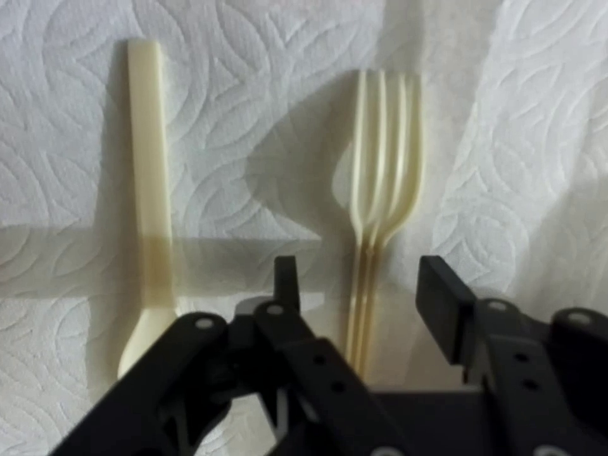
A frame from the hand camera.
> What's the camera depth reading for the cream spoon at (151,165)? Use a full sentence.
The estimated depth of the cream spoon at (151,165) from the camera is 0.153 metres.
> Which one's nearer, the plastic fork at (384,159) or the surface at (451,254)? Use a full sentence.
The plastic fork at (384,159) and the surface at (451,254) differ in depth, and the closer of them is the plastic fork at (384,159).
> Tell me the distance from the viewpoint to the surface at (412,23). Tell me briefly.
The camera depth at the surface at (412,23) is 0.151 metres.
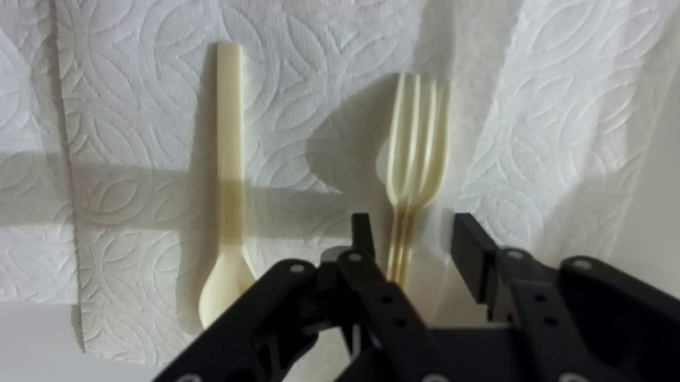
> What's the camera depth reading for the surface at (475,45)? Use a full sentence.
The estimated depth of the surface at (475,45) from the camera is 0.151 metres.
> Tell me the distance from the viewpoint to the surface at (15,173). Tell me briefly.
The camera depth at the surface at (15,173) is 0.183 metres.
